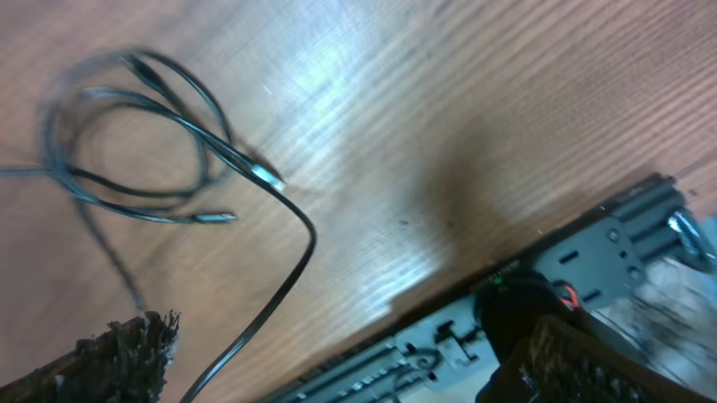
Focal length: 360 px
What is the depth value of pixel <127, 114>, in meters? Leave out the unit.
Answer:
0.292
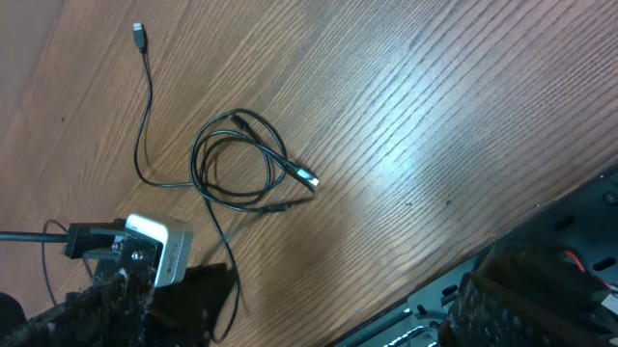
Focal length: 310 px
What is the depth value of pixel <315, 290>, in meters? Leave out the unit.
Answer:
0.391
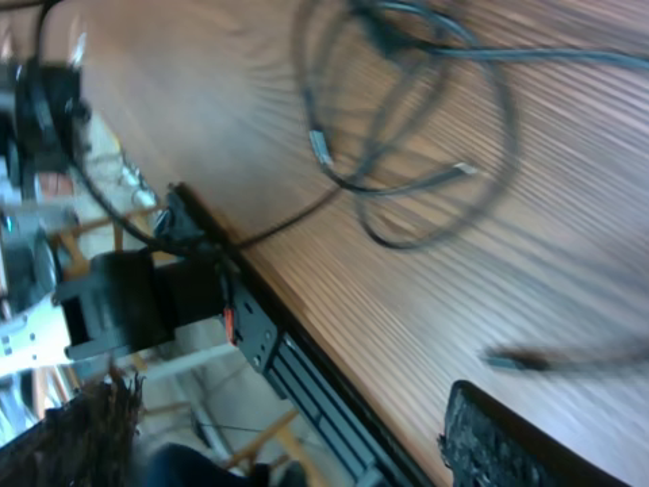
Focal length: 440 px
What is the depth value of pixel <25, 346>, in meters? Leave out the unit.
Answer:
0.364
